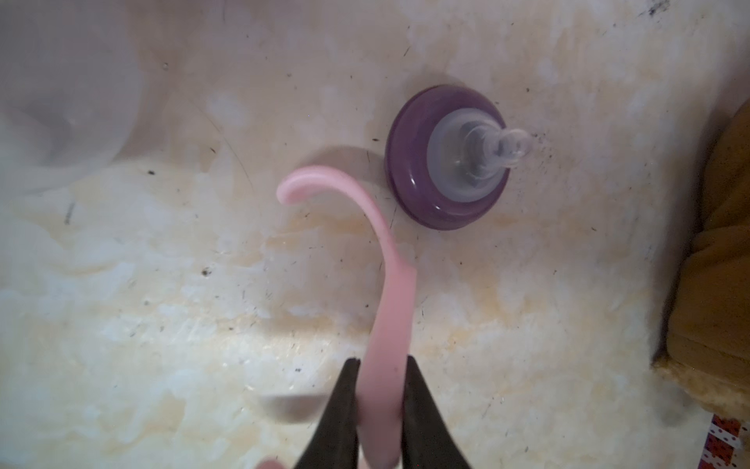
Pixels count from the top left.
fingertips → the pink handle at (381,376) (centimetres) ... 2
